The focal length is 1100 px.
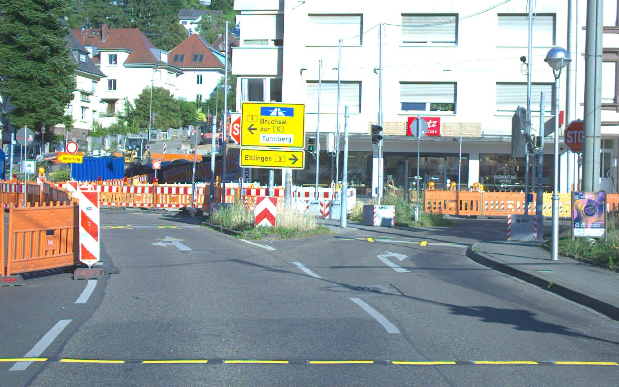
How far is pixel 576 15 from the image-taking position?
4743 cm

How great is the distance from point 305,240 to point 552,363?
1714 centimetres

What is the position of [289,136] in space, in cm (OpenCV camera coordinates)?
(-47, -138, 2915)

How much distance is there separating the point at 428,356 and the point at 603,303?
4.62 metres

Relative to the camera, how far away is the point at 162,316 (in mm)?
11841

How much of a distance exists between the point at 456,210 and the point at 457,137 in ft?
18.7

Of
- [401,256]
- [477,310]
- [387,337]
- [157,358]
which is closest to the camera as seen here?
[157,358]

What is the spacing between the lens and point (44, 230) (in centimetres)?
1567

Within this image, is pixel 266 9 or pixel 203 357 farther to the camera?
pixel 266 9

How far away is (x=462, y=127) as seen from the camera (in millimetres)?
47071

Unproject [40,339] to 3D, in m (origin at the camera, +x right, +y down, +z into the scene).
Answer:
(-2.45, 1.36, 10.12)

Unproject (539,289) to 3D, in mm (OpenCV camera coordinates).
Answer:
(3265, 1398, 15520)

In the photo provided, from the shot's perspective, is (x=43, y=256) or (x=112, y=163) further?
(x=112, y=163)

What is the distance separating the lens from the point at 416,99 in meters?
48.9

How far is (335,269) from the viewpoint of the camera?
18.8 metres

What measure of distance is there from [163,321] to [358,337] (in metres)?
2.21

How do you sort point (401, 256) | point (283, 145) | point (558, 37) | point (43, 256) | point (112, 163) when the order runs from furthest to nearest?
1. point (112, 163)
2. point (558, 37)
3. point (283, 145)
4. point (401, 256)
5. point (43, 256)

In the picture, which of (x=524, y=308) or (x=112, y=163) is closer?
(x=524, y=308)

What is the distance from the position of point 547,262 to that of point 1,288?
9.39 metres

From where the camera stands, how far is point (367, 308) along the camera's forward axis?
12.8 meters

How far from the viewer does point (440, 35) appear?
48806 mm

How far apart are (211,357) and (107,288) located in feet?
19.4

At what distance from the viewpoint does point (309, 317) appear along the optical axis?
11.9m
